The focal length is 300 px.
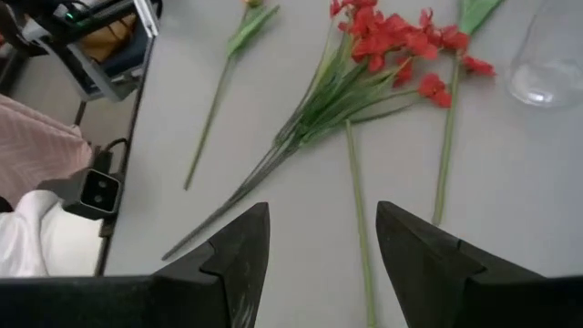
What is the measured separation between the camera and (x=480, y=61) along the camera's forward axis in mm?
266

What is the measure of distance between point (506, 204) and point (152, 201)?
1.116 feet

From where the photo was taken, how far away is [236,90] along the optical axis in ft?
1.21

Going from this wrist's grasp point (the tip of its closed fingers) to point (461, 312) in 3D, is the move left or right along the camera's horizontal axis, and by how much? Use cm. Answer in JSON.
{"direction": "right", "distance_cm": 2.3}

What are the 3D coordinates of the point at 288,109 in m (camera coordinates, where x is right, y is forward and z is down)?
(-0.008, 0.326, -0.062)

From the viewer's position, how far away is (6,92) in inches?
102.64

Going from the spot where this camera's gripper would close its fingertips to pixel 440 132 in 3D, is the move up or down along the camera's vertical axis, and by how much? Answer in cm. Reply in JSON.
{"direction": "up", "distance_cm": 4.7}

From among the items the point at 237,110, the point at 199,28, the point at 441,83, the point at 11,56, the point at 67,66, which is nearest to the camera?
the point at 441,83

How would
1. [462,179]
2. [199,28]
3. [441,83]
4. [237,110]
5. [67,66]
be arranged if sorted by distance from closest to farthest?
1. [462,179]
2. [441,83]
3. [237,110]
4. [199,28]
5. [67,66]

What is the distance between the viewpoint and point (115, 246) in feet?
1.07

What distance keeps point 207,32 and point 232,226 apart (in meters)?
0.44

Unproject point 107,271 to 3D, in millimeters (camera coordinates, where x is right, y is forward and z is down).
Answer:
(-201, 313, 113)

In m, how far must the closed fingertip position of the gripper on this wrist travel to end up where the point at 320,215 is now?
0.15

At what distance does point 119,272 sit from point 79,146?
6.459 feet

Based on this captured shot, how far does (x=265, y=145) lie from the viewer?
0.32m

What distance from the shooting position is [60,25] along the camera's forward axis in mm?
596

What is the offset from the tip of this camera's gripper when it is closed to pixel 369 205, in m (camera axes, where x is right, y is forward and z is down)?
(0.051, 0.140, 0.015)

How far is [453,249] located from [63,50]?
1.40 metres

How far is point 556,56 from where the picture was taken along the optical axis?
0.25 meters

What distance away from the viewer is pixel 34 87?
2.52m

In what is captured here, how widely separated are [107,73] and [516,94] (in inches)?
52.70

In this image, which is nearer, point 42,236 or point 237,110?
point 237,110

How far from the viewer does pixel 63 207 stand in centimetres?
30.5

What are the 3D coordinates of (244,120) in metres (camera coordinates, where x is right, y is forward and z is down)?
(-0.059, 0.342, -0.052)

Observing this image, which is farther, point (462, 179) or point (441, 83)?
point (441, 83)

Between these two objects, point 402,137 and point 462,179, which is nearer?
point 462,179

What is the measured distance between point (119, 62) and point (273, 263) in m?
1.21
